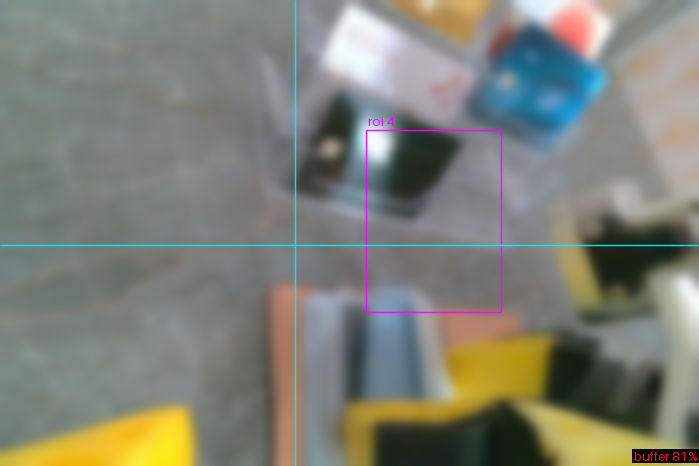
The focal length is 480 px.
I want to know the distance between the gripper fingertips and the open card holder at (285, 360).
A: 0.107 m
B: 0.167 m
A: 0.107 m
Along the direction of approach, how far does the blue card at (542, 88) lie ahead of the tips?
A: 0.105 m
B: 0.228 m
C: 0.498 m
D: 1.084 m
B: 0.228 m
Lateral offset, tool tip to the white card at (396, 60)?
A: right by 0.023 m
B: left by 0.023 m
A: right by 0.023 m
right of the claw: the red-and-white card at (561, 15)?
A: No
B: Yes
B: Yes
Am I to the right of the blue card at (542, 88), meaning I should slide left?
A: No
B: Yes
A: No
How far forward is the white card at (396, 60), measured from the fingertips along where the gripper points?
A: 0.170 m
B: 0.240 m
A: 0.170 m
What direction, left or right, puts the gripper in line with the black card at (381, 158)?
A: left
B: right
B: right
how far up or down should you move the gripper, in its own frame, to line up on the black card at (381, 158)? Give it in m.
Up by 0.009 m.
